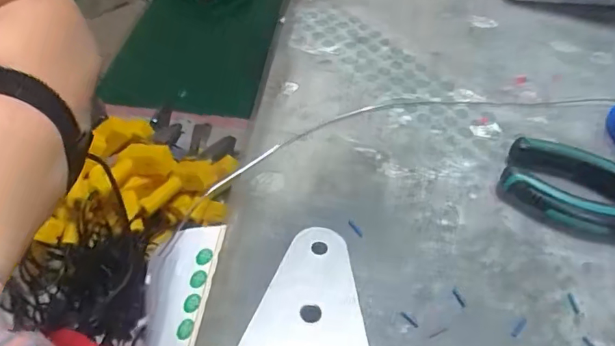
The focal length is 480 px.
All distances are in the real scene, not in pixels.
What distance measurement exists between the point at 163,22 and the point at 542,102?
5.238ft

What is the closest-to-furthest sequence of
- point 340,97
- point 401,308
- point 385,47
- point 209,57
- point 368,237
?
point 401,308 → point 368,237 → point 340,97 → point 385,47 → point 209,57

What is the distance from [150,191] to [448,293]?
2.839ft

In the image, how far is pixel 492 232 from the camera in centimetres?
27.5

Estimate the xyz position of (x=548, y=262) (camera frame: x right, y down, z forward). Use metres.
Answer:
(0.131, 0.048, 0.261)

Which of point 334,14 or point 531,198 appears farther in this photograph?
point 334,14

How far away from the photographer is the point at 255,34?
153.4 cm

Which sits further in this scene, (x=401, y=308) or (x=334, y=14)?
(x=334, y=14)

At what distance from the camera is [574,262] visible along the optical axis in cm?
26.2

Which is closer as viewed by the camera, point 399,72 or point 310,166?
point 310,166

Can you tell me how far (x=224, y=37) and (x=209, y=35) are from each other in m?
0.061

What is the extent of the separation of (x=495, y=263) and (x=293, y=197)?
0.387ft

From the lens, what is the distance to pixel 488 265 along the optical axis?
260mm

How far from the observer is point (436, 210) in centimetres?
28.1

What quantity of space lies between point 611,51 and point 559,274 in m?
0.238

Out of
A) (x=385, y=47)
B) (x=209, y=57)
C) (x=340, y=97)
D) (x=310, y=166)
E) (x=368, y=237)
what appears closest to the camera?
(x=368, y=237)

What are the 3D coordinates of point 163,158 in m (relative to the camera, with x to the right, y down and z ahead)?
(-0.296, -0.030, 0.982)

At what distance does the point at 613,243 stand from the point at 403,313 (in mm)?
131

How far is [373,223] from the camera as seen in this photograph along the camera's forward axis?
27.2 cm

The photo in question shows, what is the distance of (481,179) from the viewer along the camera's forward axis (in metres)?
0.297

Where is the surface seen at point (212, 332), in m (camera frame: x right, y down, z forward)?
(-0.045, 0.076, 0.235)

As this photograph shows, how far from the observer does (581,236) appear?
270 mm

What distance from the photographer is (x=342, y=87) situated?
345mm
